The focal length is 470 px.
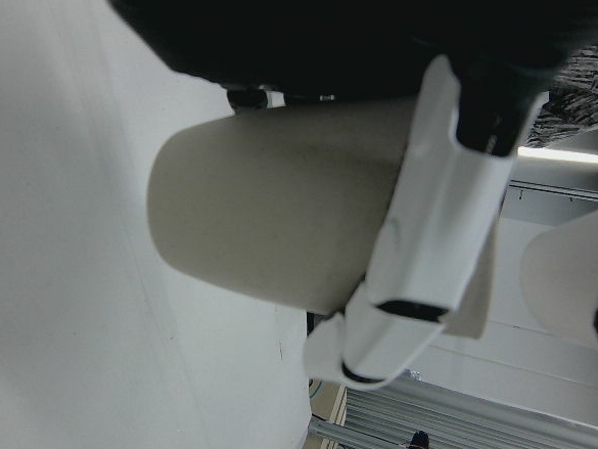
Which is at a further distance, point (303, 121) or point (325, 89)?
point (303, 121)

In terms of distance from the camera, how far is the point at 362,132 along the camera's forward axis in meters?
0.129

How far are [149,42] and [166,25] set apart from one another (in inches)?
0.39

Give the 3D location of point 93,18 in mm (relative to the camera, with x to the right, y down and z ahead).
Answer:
(-137, -137, 313)

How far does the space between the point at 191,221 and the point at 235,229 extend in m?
0.016

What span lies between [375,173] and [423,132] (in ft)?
0.121

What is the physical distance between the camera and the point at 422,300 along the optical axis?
0.097 metres

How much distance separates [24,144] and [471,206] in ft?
0.925

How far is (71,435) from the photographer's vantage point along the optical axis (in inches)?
14.83

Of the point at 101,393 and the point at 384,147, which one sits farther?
the point at 101,393

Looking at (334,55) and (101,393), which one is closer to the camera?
(334,55)

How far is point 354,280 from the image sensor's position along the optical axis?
127 millimetres

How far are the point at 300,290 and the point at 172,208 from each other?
4.9 cm

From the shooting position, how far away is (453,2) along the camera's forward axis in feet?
0.260

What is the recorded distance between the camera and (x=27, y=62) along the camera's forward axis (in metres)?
0.275

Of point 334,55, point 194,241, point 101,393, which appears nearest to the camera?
point 334,55

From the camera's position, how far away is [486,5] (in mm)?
76

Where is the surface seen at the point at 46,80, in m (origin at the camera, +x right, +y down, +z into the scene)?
(-0.155, -0.089, 0.290)

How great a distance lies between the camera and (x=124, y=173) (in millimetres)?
373

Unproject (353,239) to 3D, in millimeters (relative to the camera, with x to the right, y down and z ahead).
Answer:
(14, 4, 126)

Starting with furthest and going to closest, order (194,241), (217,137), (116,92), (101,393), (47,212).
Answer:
1. (101,393)
2. (116,92)
3. (47,212)
4. (194,241)
5. (217,137)

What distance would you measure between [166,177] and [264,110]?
0.125 ft

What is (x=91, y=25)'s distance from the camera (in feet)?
1.025
